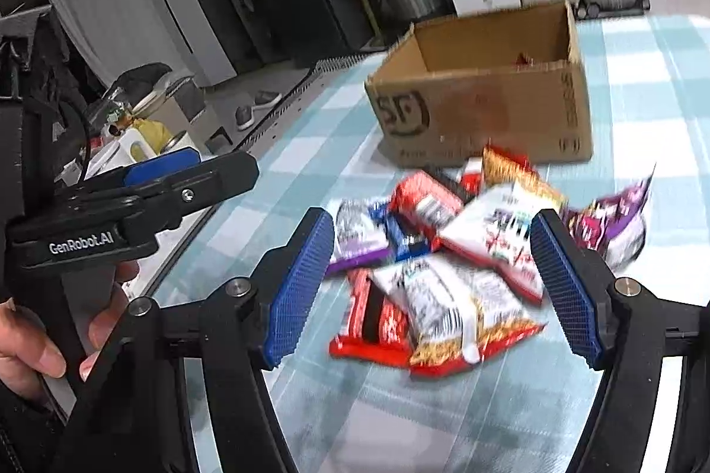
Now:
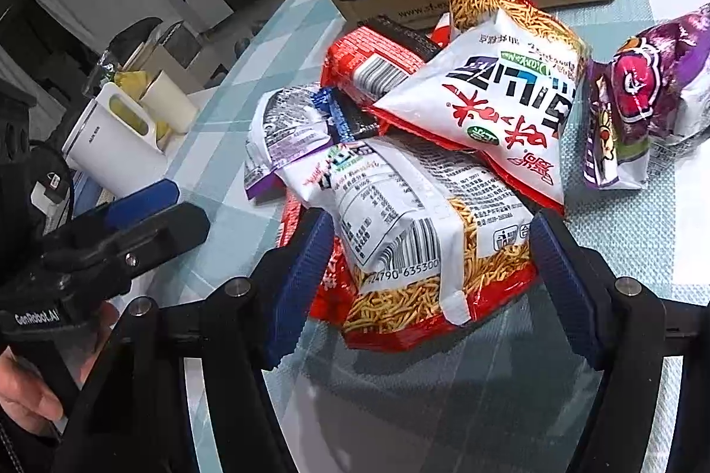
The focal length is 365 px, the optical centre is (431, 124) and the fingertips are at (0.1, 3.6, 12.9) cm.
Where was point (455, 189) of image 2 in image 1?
[474, 289]
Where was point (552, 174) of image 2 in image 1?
[536, 280]
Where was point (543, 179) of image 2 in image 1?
[530, 283]
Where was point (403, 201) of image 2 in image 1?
[444, 297]
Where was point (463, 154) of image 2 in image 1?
[485, 268]
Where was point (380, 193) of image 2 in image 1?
[432, 292]
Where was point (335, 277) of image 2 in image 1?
[399, 331]
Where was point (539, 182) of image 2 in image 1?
[528, 285]
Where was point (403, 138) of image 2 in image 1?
[447, 256]
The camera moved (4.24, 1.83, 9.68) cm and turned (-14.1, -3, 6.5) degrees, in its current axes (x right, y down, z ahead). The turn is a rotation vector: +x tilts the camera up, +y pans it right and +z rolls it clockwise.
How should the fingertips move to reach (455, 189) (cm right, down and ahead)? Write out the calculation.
In image 1: (474, 289)
Lens distortion: too large to triangulate
Depth ≈ 12.1 cm
Right of the camera = (x − centre x) × depth ÷ focal length = (455 − 431) × 12.1 ÷ 365 = 0.8 cm
Down from the camera = (y − centre y) × depth ÷ focal length = (189 − 124) × 12.1 ÷ 365 = 2.2 cm
From the fingertips = (right, down, depth) − fingertips = (0.8, 2.2, 12.1) − (0.1, 3.6, 12.9) = (0.7, -1.4, -0.8) cm
Between the fingers? maybe
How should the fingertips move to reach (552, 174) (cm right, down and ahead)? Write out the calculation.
In image 1: (536, 280)
Lens distortion: too large to triangulate
Depth ≈ 13.1 cm
Right of the camera ≈ 4.6 cm
Down from the camera ≈ 1.9 cm
From the fingertips = (right, down, depth) − fingertips = (4.6, 1.9, 13.1) − (0.1, 3.6, 12.9) = (4.5, -1.7, 0.2) cm
Between the fingers? maybe
